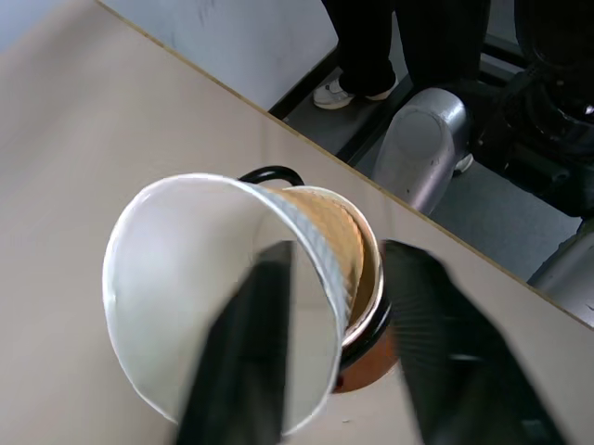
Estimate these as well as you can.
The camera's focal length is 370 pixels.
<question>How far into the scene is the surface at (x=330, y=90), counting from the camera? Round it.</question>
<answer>113 centimetres</answer>
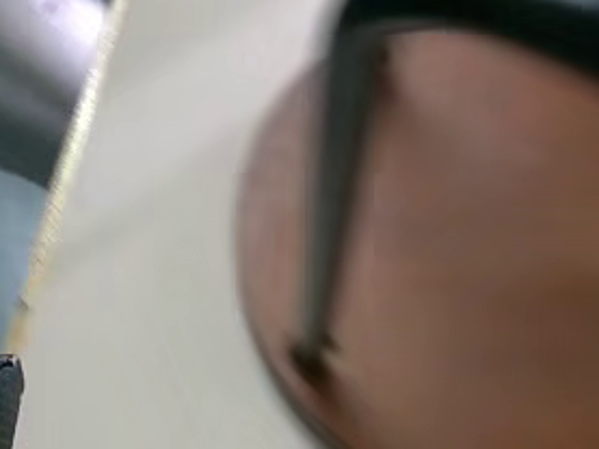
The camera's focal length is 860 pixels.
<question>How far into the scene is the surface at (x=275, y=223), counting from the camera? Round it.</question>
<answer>18 centimetres</answer>
